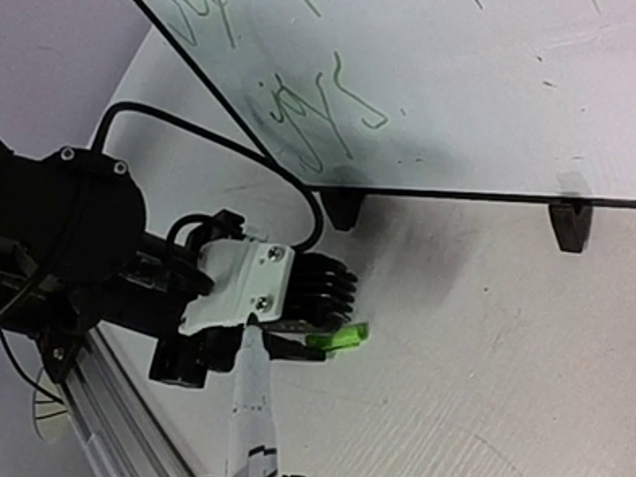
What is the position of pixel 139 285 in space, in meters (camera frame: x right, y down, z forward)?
(-0.092, 0.025, 0.279)

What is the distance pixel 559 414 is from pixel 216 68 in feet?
0.900

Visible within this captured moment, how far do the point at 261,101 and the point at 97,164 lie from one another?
0.447 feet

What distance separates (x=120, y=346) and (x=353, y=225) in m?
0.287

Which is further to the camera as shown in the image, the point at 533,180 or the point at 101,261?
the point at 533,180

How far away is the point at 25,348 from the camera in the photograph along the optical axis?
25.54 inches

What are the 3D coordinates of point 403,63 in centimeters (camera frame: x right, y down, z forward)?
(4.1, -8.1, 25.0)

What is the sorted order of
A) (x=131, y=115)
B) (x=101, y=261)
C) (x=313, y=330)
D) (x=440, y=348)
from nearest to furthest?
(x=101, y=261), (x=313, y=330), (x=440, y=348), (x=131, y=115)

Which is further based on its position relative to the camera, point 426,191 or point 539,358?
point 426,191

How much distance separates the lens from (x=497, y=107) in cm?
24.6

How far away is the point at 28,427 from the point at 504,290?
574mm

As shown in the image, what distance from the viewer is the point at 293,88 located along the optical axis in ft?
0.998

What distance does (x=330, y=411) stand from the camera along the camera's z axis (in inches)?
13.88

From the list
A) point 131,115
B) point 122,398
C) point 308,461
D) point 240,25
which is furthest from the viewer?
point 131,115

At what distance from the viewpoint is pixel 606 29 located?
0.183m

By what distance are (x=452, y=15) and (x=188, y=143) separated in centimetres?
38.8

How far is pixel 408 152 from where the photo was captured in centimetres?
30.7

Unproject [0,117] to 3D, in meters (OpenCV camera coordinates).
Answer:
(-0.418, -0.160, 0.643)

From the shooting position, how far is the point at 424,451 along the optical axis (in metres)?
0.304

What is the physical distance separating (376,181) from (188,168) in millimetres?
252

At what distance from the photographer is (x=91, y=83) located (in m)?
0.707

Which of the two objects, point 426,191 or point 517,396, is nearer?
point 517,396

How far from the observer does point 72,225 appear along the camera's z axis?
8.12 inches
